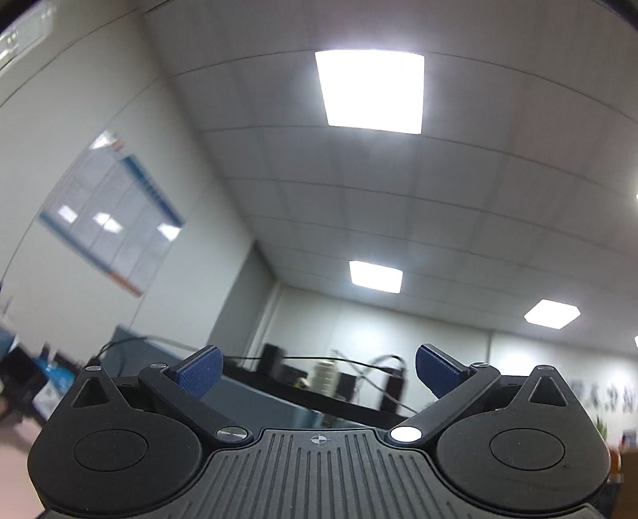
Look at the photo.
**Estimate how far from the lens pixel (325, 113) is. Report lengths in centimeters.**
179 cm

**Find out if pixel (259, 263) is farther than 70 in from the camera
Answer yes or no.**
yes

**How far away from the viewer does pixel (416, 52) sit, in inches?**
47 in

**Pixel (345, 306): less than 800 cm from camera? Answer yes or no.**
yes

